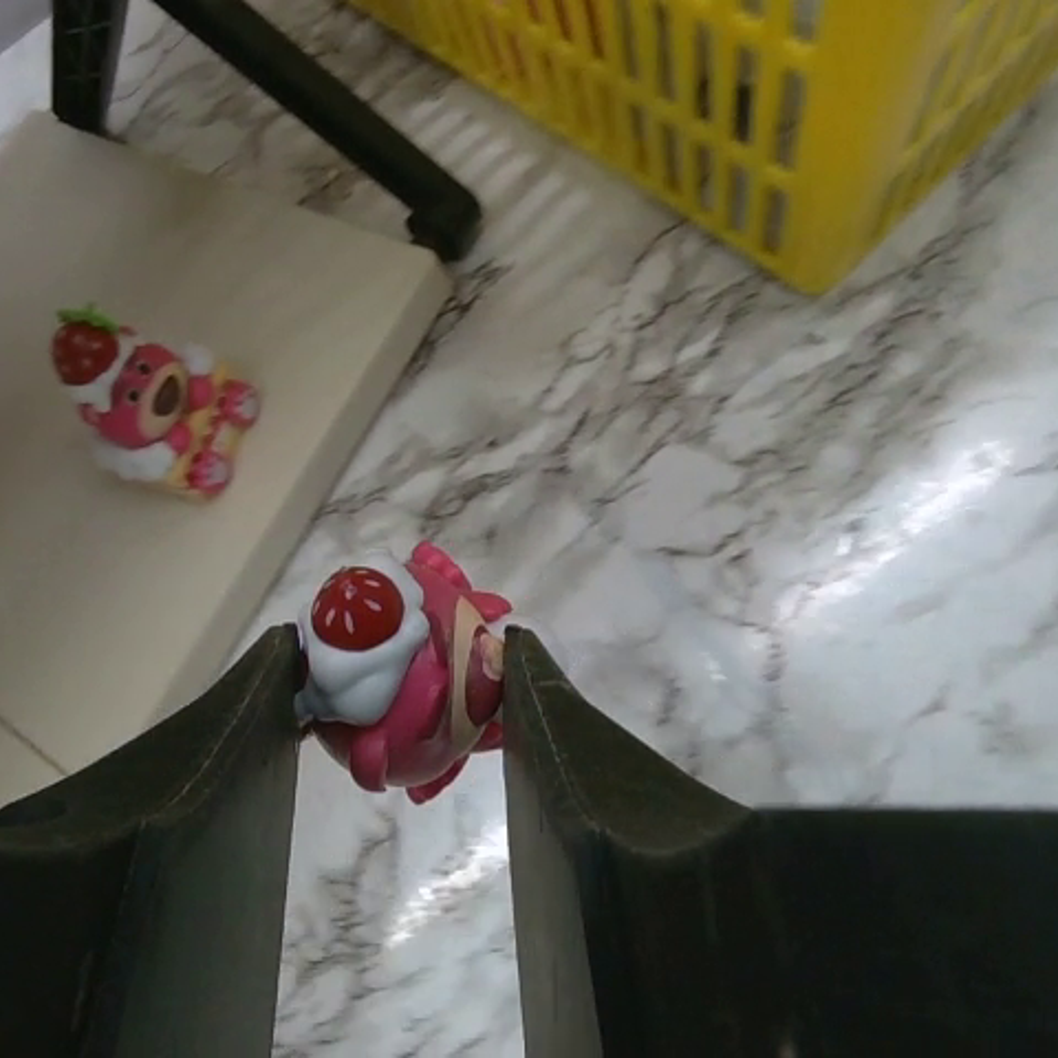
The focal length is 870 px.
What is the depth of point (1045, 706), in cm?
24.9
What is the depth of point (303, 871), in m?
0.292
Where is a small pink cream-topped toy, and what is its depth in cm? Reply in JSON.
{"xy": [168, 413], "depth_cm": 28.6}
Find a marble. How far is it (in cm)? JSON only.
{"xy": [821, 538], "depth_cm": 28.0}
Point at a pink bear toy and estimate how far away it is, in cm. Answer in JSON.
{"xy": [404, 640], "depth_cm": 13.0}
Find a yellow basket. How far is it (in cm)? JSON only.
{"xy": [792, 122], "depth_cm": 24.1}
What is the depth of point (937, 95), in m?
0.235
